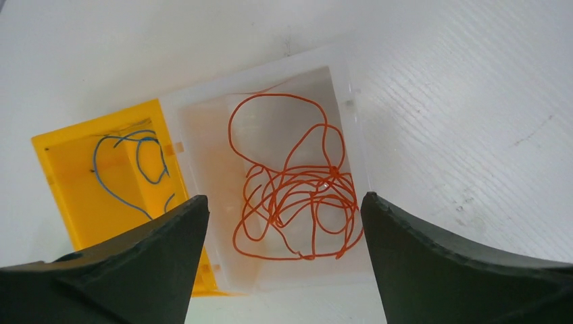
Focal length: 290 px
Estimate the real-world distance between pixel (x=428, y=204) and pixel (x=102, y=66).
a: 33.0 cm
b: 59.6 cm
a
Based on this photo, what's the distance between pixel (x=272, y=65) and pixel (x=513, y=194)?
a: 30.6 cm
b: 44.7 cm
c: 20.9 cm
c
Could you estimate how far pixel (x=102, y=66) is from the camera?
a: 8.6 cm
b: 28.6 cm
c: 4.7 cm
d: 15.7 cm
b
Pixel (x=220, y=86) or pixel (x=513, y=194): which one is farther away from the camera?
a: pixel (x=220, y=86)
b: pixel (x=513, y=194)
b
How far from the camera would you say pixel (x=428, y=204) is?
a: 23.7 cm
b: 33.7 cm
a
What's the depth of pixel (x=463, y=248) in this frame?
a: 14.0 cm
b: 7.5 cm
b
